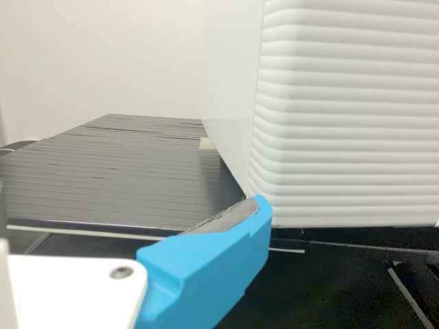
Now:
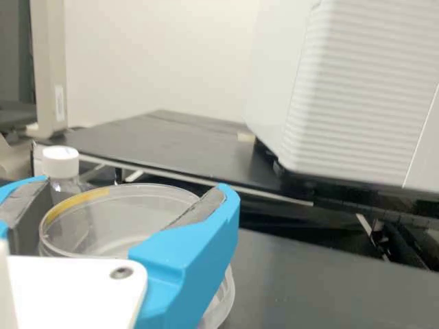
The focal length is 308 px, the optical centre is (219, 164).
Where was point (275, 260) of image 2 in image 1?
out of view
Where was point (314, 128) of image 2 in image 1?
[298, 158]
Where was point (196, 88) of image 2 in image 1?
[146, 85]
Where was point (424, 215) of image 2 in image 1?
out of view
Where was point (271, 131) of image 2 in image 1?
[233, 152]
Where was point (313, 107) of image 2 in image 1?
[293, 124]
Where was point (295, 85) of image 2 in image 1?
[259, 88]
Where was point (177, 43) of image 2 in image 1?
[115, 35]
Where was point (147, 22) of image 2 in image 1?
[75, 13]
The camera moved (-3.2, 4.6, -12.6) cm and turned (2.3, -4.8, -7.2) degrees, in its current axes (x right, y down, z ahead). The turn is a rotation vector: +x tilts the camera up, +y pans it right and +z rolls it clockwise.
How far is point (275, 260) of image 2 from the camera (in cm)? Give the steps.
Same point in image 1: out of view, so can't triangulate
Depth by eye ≈ 23.7 cm
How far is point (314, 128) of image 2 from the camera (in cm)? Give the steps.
Same point in image 1: (298, 158)
Lens distortion: small
With the camera's turn undone = (298, 158) rotated by (-2.3, 4.8, 7.2) degrees = (326, 182)
Shift in y = 182 − 128 = 54 px
Pixels from centre = 182 − 164 = 18 px
Depth = (focal length × move down − pixels from centre × move ahead) / shift = (308 × 4.6 − 18 × (-12.6)) / 54 = (1416.8 − (-226.8)) / 54 = 1643.6 / 54 = 30.4 cm
